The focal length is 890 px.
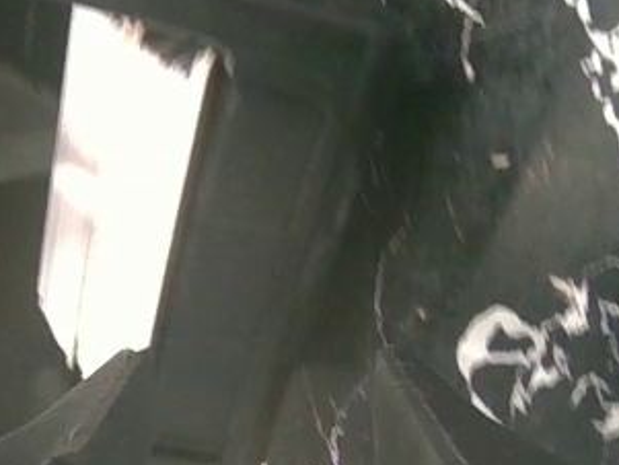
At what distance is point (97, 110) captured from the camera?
0.17 m

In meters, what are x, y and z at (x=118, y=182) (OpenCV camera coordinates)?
(-0.038, -0.010, 0.176)

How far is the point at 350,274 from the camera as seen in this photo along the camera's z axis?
7.95 inches

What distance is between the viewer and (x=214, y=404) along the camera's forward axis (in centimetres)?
19.0

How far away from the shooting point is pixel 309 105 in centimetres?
16.0

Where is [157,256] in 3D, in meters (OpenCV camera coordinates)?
(-0.030, 0.005, 0.173)

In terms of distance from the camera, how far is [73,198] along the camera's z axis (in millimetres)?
189

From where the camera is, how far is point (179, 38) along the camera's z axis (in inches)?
6.08

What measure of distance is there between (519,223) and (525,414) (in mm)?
37

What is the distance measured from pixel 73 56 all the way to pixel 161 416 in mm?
77

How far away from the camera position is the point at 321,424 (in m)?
0.22

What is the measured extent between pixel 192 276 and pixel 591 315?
0.07 metres

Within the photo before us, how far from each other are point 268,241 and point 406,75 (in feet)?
0.14

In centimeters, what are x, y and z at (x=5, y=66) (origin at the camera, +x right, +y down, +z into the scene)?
(-7.1, -3.8, 20.5)

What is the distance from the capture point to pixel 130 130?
6.69 inches

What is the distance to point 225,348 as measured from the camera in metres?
0.18
